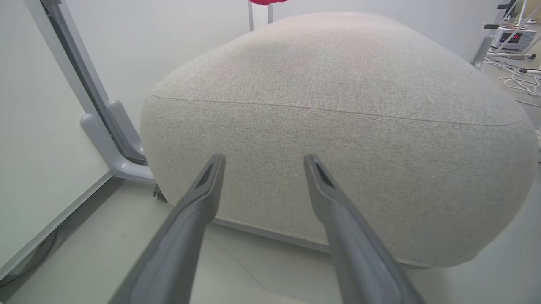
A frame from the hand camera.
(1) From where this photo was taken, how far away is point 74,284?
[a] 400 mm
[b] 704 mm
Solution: a
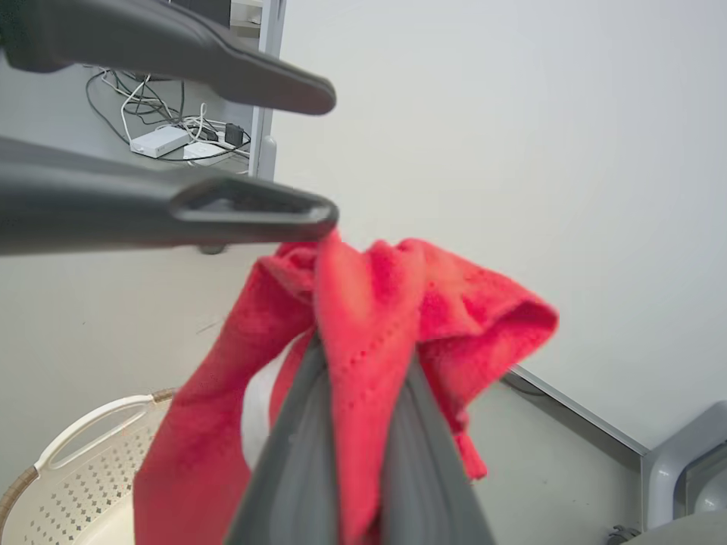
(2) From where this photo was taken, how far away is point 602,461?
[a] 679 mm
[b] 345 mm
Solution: a
